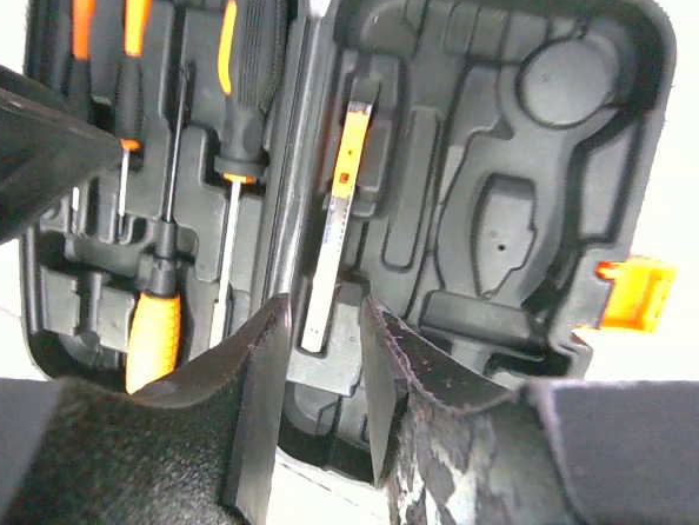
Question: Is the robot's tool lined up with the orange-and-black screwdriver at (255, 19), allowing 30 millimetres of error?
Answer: no

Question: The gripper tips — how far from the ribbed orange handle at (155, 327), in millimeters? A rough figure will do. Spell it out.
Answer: one hundred forty-two millimetres

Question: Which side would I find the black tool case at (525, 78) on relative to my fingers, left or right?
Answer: right

